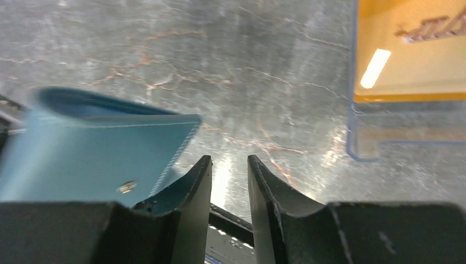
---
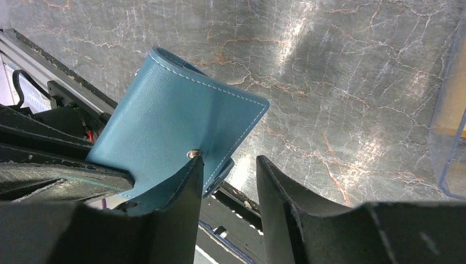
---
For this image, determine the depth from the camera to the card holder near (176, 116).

~4.8 inches.

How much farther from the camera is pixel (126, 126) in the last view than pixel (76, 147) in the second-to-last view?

1.4 inches.

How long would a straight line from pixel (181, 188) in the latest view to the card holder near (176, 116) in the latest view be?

~1.7 inches.

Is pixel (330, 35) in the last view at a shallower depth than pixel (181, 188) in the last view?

No.

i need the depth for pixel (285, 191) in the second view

~3.4 inches.

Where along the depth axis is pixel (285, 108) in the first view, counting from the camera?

~7.4 inches.

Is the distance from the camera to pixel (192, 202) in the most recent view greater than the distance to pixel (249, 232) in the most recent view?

No.

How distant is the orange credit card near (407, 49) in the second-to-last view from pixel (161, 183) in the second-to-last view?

~6.2 inches.

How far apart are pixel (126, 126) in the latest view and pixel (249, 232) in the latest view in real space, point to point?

~9.2 inches.

